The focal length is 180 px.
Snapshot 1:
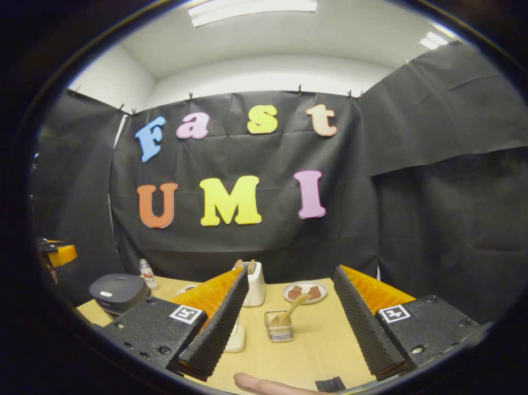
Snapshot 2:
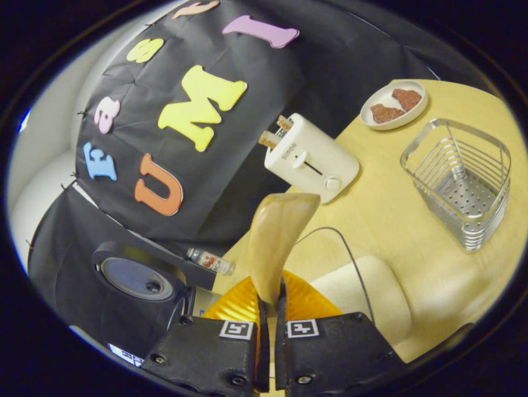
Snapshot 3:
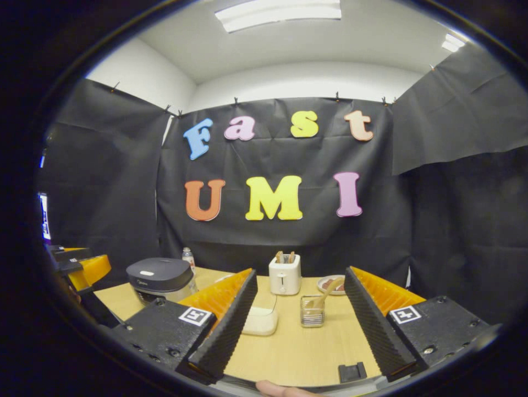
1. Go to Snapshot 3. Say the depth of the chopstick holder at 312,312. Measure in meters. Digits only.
0.429
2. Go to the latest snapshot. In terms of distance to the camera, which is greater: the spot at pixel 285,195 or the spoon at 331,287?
spot at pixel 285,195
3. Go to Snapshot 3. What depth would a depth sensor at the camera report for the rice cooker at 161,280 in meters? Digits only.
0.413
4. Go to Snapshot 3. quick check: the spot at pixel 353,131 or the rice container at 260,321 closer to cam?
rice container at 260,321
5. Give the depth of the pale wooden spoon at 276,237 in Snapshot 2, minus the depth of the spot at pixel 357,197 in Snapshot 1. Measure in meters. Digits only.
-0.922
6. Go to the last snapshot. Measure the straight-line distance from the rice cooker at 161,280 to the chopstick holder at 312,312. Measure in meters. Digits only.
0.476
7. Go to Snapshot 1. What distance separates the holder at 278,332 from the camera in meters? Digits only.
0.371
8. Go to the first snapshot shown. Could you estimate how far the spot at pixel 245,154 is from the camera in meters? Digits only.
1.078
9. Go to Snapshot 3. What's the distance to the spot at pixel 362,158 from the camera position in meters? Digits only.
1.028
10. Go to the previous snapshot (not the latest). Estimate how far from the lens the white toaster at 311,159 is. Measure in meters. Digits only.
0.311
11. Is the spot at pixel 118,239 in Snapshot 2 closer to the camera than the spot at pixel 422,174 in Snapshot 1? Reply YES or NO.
NO
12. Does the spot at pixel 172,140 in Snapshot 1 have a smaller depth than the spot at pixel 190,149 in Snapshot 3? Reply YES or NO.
YES
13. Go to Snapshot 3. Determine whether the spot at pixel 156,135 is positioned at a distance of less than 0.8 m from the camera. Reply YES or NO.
NO
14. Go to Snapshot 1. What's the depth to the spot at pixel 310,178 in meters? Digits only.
1.040
